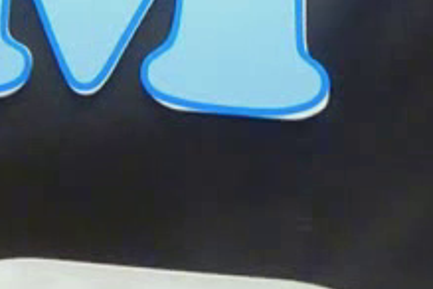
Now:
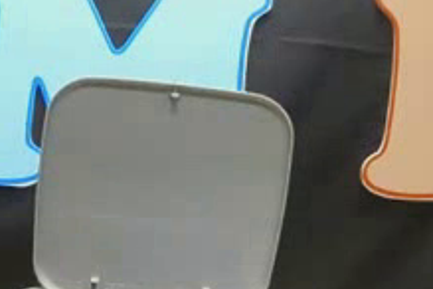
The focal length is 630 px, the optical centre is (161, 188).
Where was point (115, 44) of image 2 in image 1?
out of view
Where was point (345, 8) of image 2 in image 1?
out of view
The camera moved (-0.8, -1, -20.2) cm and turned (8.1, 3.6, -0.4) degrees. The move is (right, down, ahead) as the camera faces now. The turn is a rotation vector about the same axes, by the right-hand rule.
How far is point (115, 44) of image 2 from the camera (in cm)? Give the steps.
In image 1: out of view, so can't triangulate
Depth by eye ≈ 69.9 cm
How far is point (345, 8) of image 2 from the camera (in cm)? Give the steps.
In image 1: out of view, so can't triangulate
Depth by eye ≈ 70.7 cm
